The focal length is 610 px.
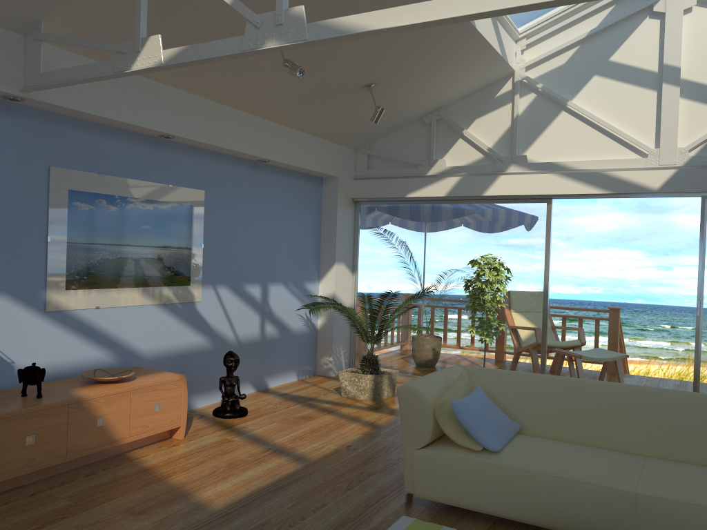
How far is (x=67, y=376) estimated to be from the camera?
13.5ft

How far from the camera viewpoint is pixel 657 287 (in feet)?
37.5

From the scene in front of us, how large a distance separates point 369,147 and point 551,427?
167 inches

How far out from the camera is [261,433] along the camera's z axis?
14.9 feet

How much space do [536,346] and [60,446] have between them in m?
4.35

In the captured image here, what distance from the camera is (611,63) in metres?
5.73

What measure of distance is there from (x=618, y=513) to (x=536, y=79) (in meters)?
4.48

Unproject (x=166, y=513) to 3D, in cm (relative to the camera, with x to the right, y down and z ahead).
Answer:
(-95, 126, 311)

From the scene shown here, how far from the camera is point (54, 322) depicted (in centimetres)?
401

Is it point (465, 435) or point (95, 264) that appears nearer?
point (465, 435)

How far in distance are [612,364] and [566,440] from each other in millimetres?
4508

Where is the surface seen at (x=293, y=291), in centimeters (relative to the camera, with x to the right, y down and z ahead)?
(-63, 28, 638)

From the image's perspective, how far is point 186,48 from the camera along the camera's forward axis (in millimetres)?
2936

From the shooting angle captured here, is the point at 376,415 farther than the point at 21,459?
Yes

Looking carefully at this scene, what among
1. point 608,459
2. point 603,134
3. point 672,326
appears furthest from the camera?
point 672,326

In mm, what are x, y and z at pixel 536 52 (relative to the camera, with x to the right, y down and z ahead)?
(1815, -2109, 6064)

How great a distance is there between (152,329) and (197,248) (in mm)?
792

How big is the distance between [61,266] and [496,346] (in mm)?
4142

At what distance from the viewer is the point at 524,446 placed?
3.24 meters

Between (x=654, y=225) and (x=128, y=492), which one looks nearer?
(x=128, y=492)

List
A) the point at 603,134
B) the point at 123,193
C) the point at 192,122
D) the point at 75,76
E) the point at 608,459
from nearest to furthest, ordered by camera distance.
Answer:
the point at 608,459 < the point at 75,76 < the point at 123,193 < the point at 192,122 < the point at 603,134

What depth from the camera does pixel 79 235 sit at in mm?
4138

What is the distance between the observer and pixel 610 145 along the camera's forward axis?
18.8 feet
